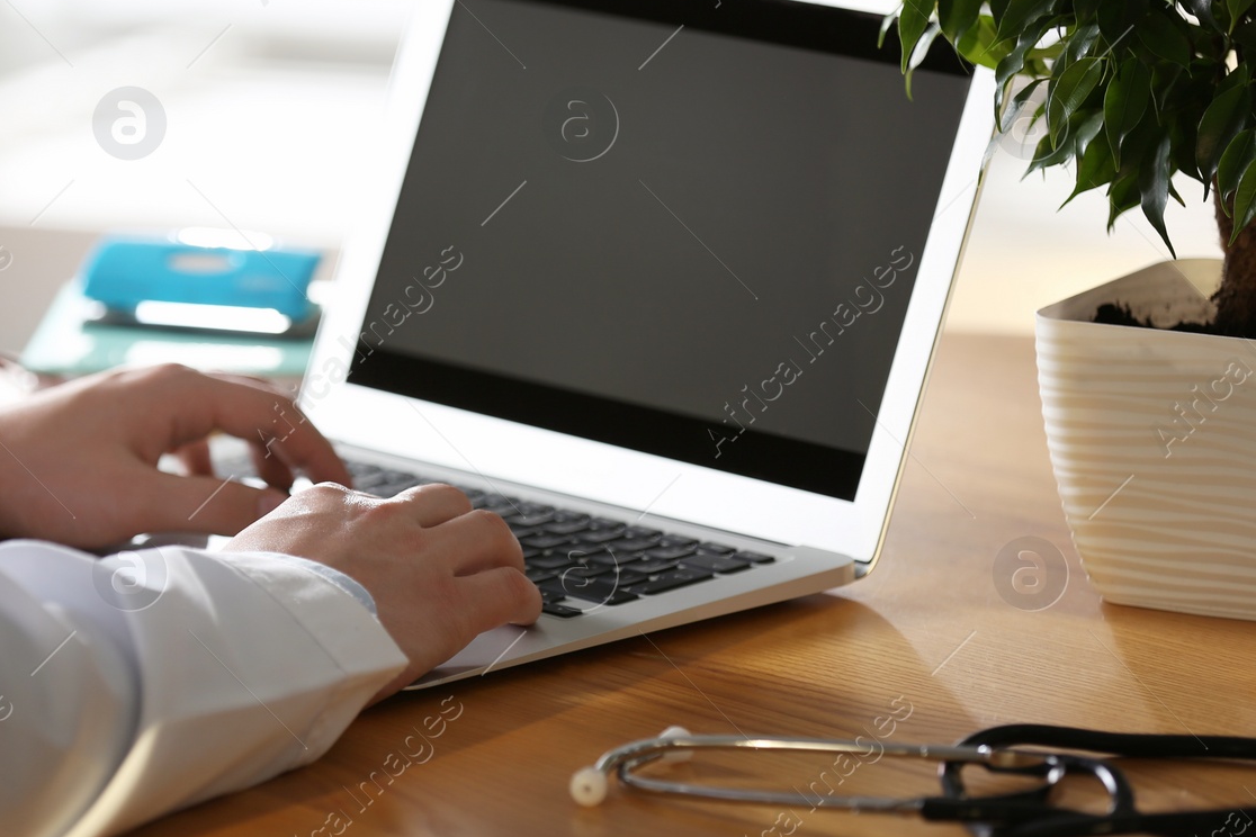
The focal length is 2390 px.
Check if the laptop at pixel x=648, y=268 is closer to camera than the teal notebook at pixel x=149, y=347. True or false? true
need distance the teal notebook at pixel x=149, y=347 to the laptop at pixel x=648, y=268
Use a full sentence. Going straight from the teal notebook at pixel x=149, y=347 to the laptop at pixel x=648, y=268 covers 13.1 inches.
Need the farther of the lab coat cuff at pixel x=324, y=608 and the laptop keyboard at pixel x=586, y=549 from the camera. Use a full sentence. Between the lab coat cuff at pixel x=324, y=608 and the laptop keyboard at pixel x=586, y=549, the one lying at greater depth is the laptop keyboard.
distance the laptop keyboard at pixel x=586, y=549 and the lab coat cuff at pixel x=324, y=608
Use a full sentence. In the real scene, the laptop keyboard at pixel x=586, y=549 and the lab coat cuff at pixel x=324, y=608 are separated by 8.3 inches, point to point.
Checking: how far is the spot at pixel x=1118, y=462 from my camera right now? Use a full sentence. Looking through the camera, the spot at pixel x=1118, y=462 is about 39.0 inches away.
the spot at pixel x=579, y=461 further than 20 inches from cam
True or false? true
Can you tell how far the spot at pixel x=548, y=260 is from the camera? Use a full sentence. Along the camera's viewing axis, the spot at pixel x=548, y=260 is 46.0 inches out.
